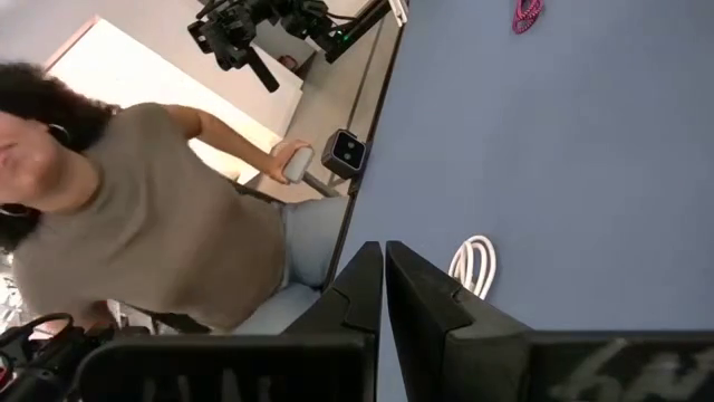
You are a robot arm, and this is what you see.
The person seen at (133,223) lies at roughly 53.4 cm from the camera.
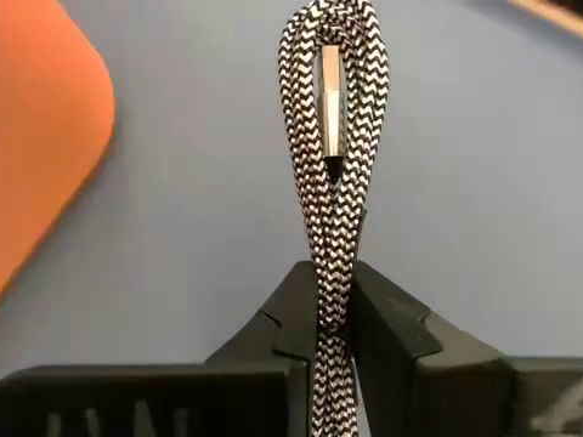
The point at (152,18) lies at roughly 19.6 cm from the camera.
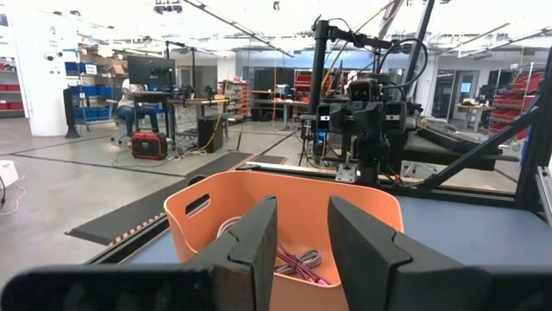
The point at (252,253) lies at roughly 6.1 cm from the camera.
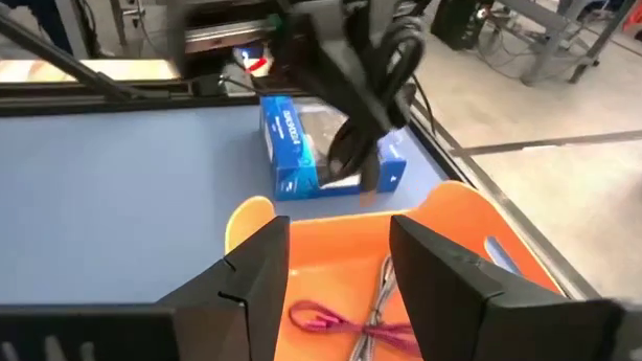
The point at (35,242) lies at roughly 36.9 cm from the camera.
